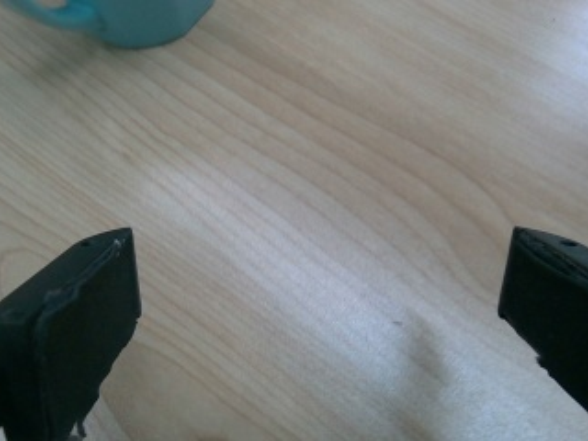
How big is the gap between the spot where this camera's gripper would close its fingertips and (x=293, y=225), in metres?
0.037

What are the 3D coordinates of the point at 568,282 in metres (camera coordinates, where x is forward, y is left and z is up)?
(0.071, -0.048, -0.011)

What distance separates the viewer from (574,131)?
0.166 meters

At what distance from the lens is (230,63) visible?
0.187 m

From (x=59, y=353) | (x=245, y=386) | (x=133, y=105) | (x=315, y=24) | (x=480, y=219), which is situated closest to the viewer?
(x=59, y=353)

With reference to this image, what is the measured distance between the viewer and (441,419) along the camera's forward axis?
12.0cm

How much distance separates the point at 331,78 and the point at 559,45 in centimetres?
10.9

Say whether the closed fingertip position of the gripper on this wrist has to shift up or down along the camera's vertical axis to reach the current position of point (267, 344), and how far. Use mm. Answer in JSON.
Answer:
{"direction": "down", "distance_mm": 34}

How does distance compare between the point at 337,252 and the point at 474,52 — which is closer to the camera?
the point at 337,252

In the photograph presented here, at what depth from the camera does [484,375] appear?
125 mm

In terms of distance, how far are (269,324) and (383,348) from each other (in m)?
0.038

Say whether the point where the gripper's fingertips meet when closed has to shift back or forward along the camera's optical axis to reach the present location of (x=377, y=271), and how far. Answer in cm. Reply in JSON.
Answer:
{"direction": "forward", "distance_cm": 2.8}

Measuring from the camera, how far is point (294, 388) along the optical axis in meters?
0.124

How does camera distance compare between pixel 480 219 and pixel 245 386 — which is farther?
pixel 480 219

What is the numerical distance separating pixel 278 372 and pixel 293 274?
33 mm

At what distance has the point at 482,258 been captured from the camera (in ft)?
0.466

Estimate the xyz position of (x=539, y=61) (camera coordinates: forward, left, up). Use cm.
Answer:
(18.4, -11.2, 7.3)

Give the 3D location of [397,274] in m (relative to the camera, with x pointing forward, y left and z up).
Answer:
(0.140, -0.036, -0.019)

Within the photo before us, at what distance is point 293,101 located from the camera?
17.6cm

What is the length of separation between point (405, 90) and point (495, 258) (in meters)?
0.082

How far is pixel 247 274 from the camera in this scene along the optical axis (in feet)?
0.461

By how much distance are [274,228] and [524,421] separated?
0.324 ft

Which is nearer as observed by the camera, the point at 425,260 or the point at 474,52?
the point at 425,260

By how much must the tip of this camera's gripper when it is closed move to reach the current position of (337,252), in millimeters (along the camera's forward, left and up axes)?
(31, -9, -5)

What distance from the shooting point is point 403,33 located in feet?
0.635

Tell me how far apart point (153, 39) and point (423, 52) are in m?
0.129

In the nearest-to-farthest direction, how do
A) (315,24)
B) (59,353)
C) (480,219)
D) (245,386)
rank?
1. (59,353)
2. (245,386)
3. (480,219)
4. (315,24)
